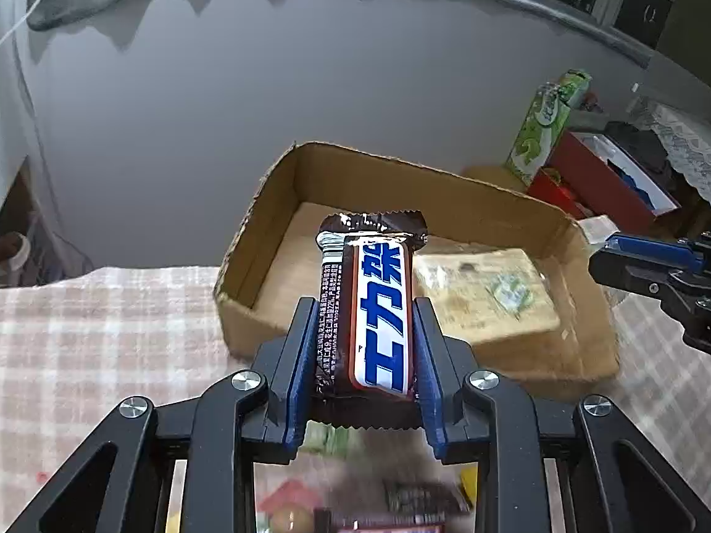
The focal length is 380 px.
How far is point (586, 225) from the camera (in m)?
0.410
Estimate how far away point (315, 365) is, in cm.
10.2
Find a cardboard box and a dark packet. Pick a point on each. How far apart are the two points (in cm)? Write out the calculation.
Cardboard box: at (271, 267), depth ≈ 27.8 cm
Dark packet: at (363, 375), depth ≈ 9.4 cm
Gap across the image ≈ 7.0 cm
Depth gap = 27.8 - 9.4 = 18.4 cm
Distance = √(gap across the image² + depth gap²) = √(7.0² + 18.4²) = 19.7 cm
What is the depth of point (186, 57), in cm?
52.1
